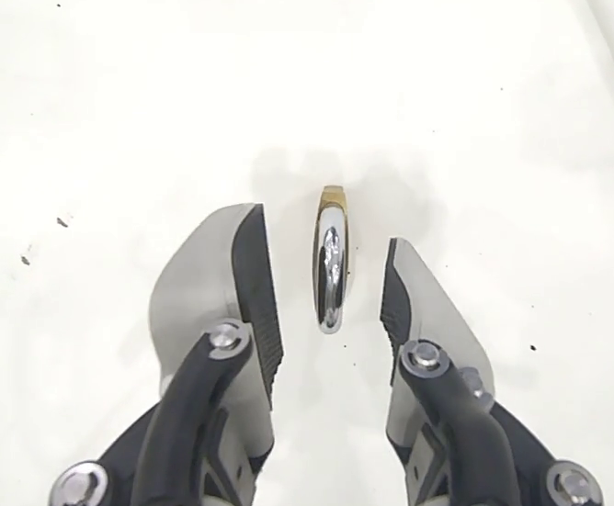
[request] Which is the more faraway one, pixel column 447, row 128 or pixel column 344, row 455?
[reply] pixel column 344, row 455
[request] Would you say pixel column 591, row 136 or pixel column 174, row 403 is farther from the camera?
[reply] pixel column 591, row 136
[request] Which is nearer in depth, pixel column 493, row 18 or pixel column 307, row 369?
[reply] pixel column 493, row 18
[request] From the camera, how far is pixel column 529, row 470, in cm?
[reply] 7.2
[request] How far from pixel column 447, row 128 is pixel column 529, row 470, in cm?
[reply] 12.6
